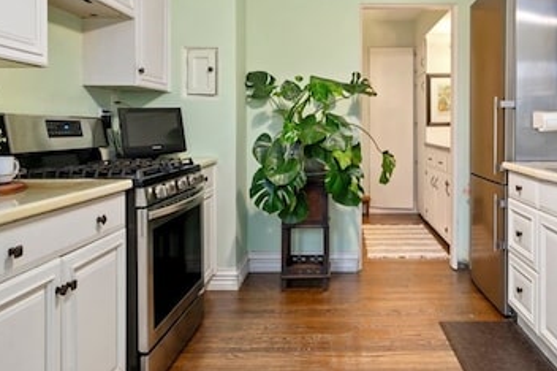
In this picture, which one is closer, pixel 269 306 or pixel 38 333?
pixel 38 333

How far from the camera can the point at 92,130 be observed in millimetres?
2818

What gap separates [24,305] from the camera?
4.66ft

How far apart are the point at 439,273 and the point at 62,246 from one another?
2.67m

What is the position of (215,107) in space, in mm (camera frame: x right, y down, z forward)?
(-434, -580, 3234)

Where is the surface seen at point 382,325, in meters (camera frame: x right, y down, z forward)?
(0.61, 0.79, 2.57)

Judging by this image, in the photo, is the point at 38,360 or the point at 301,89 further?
the point at 301,89

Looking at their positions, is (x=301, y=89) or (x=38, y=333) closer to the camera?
(x=38, y=333)

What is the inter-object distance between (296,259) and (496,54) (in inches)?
79.4

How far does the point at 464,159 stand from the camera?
3.36 m

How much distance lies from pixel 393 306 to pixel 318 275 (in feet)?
1.96

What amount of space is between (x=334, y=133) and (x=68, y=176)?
1620 mm

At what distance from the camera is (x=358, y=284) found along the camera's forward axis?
3.24m

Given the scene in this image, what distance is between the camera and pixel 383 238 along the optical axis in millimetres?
4441

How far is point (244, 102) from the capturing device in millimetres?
3436

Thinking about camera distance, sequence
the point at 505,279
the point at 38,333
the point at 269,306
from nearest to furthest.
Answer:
1. the point at 38,333
2. the point at 505,279
3. the point at 269,306

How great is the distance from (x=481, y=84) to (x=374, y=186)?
10.1 ft

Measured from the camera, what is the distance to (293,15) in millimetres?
3385

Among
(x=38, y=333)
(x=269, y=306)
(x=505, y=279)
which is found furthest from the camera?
(x=269, y=306)

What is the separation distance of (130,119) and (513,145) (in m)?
2.32

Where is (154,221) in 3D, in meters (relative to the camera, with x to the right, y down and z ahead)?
(-0.52, 0.14, 2.06)

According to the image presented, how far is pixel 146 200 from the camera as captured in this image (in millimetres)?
2004

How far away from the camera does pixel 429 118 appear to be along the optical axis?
490cm
